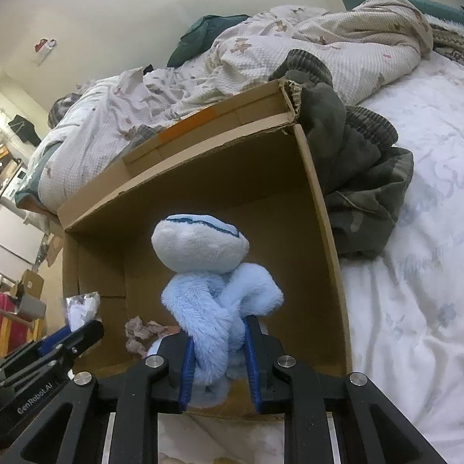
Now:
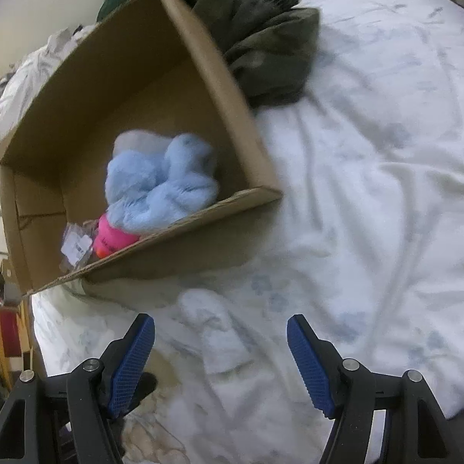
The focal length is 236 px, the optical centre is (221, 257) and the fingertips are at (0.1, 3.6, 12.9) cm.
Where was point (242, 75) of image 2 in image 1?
[338, 235]
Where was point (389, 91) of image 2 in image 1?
[452, 267]
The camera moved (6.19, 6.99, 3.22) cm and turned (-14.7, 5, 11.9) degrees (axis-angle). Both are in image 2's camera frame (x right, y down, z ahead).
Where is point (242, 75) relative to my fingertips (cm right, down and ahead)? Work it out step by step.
Match in image 1: (338, 235)
Lens distortion: too large to triangulate
Depth ≈ 16.5 cm
Right of the camera ≈ 1.9 cm
Down from the camera ≈ -16.3 cm
Offset = (right, down, depth) − fingertips = (1.9, -16.3, 16.5) − (0.1, 3.6, 12.9) = (1.8, -19.9, 3.6) cm
Between the fingers? no
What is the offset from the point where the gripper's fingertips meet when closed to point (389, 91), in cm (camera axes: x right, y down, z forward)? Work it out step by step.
Match in image 1: (452, 267)
Lens distortion: too large to triangulate
Depth ≈ 13.0 cm
Right of the camera ≈ 15.0 cm
Down from the camera ≈ -14.9 cm
Offset = (right, down, depth) − fingertips = (15.0, -14.9, 13.0) − (0.1, 3.6, 12.9) = (14.9, -18.5, 0.1) cm
Between the fingers? no
